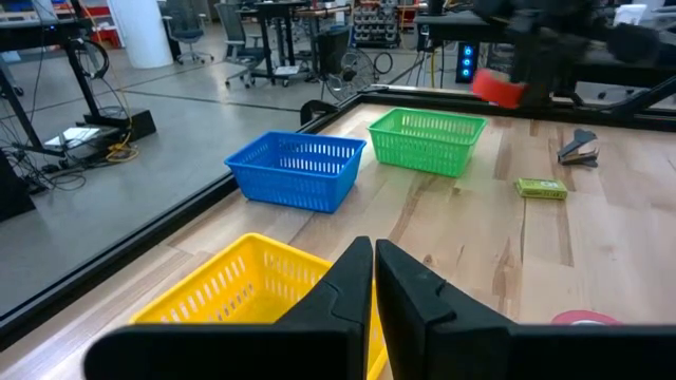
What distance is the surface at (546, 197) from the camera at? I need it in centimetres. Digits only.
46.0
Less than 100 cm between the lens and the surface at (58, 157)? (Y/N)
N
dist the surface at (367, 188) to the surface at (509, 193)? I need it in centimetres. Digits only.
19.9
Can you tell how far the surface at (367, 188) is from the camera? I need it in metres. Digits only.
0.503
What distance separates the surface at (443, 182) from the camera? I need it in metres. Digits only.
0.507
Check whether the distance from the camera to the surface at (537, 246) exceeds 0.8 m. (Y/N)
N
